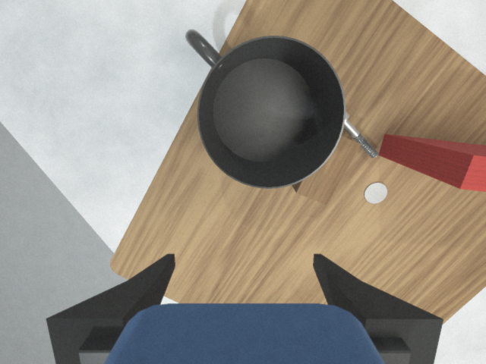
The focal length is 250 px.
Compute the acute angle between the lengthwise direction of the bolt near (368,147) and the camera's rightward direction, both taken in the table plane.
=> 43 deg
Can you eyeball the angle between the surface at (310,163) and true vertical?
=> 0 deg
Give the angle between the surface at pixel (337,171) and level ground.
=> 0 deg
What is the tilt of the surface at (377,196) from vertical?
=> 90 deg
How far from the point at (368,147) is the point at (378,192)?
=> 0.056 meters
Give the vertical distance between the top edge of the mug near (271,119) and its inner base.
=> 0.074 meters
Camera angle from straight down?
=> 18 deg
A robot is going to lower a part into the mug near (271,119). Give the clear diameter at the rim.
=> 0.095 meters
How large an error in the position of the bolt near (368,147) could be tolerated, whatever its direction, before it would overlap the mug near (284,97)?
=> 0.019 meters
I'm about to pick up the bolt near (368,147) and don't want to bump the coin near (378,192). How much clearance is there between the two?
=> 0.030 meters
